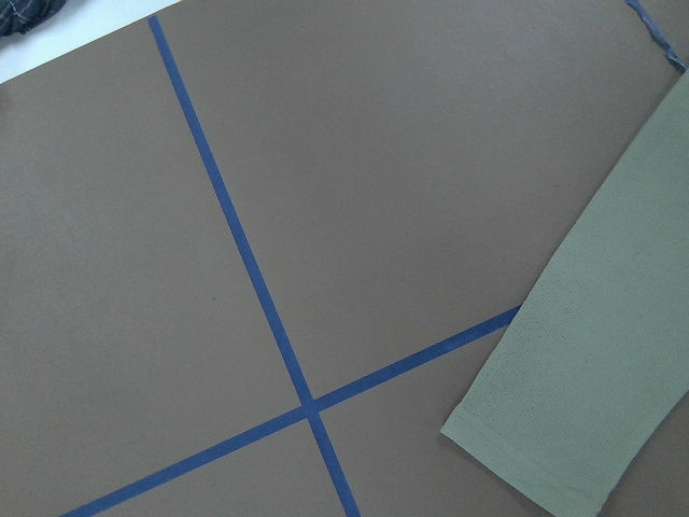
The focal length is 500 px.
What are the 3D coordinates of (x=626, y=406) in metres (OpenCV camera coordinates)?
(0.208, 0.108, 0.370)

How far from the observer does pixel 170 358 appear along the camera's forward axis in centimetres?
40.8

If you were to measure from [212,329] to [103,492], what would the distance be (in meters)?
0.150

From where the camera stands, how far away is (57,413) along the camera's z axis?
406 millimetres

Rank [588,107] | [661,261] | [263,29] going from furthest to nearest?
1. [263,29]
2. [588,107]
3. [661,261]

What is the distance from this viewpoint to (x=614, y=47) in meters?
0.435

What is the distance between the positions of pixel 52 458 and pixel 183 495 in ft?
0.372

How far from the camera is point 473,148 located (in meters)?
0.426

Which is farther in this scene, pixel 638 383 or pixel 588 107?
pixel 588 107

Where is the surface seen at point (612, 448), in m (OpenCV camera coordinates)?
(0.195, 0.136, 0.364)

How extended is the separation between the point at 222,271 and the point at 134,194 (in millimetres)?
111

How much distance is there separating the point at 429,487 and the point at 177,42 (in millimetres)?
448

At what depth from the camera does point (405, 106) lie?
440 mm

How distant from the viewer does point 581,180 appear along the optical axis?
1.350 feet

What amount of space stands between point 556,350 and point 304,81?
0.313 m

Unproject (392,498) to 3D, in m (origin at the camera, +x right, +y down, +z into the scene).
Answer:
(0.035, 0.176, 0.371)

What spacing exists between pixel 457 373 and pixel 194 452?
0.701 ft

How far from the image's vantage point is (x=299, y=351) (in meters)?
0.401

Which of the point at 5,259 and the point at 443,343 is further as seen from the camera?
the point at 5,259

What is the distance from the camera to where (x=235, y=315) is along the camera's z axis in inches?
16.21

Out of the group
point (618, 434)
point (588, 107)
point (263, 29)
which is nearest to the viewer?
point (618, 434)

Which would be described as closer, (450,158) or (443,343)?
(443,343)

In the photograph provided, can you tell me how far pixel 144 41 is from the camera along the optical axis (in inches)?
18.83
